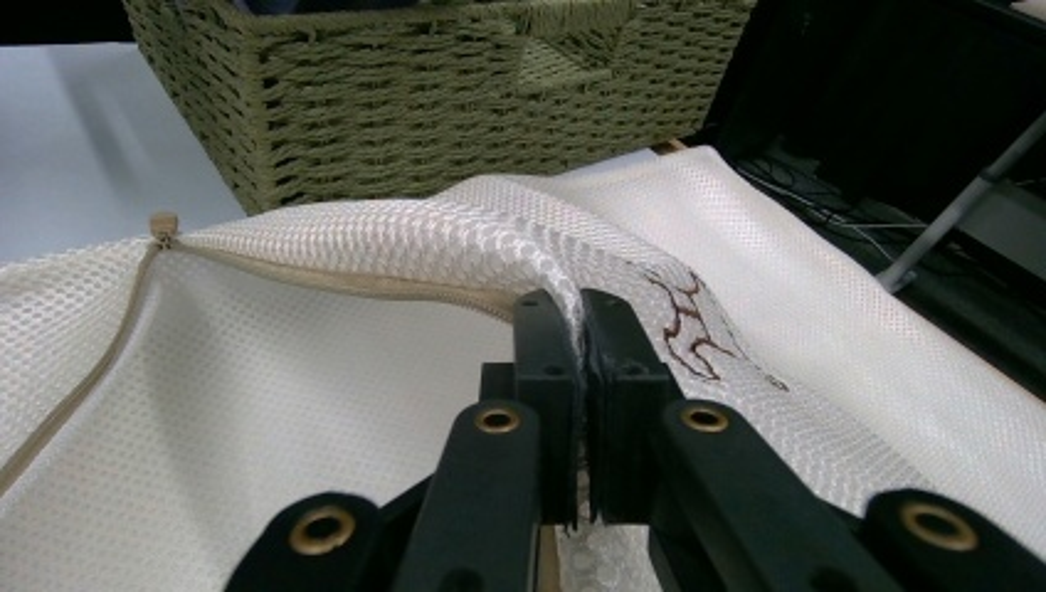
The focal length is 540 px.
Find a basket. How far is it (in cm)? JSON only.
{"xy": [376, 104], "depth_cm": 25.7}
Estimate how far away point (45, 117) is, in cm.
31.6
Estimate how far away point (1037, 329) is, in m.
1.57
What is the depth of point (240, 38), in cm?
20.4
